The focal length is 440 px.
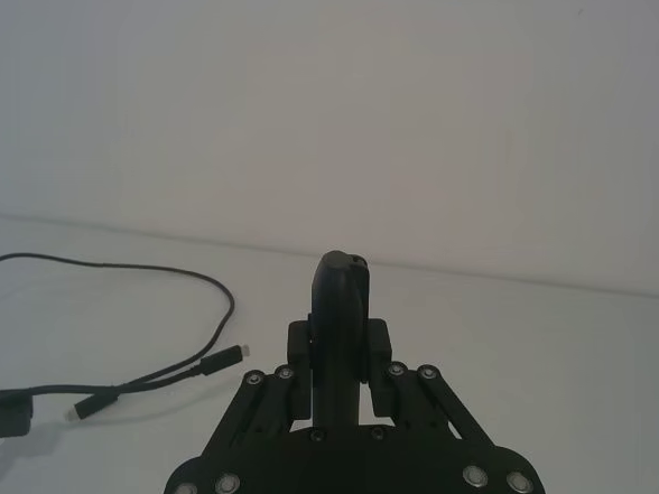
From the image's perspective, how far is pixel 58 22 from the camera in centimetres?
49.4

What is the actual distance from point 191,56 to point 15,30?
221 mm

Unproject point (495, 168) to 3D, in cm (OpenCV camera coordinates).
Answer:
(17.9, -8.4, 47.7)

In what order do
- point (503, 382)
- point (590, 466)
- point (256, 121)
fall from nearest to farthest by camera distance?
point (590, 466) < point (503, 382) < point (256, 121)

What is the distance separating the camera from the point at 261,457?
0.345ft

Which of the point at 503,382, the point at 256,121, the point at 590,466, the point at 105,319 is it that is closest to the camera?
the point at 590,466

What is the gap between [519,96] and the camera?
1.444ft

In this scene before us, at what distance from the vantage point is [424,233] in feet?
1.75

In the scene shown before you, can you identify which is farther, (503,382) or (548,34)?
(548,34)

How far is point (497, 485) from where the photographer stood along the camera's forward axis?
0.322ft

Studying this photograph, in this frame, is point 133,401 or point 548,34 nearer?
point 133,401

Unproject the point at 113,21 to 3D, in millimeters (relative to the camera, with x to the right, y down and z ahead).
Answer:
(-240, -250, 483)

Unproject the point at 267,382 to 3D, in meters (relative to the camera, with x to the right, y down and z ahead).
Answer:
(-0.021, 0.045, 0.144)

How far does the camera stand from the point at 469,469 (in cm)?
10.2

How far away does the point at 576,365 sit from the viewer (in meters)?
0.35

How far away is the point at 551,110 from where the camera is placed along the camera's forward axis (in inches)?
17.33

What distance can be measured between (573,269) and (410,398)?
449 millimetres

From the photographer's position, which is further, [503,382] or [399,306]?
[399,306]

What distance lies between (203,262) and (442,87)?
0.33 metres

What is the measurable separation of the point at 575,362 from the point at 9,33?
2.260 feet

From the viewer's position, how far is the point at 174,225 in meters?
0.60

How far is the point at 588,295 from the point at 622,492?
230mm

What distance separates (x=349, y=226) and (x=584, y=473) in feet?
1.15
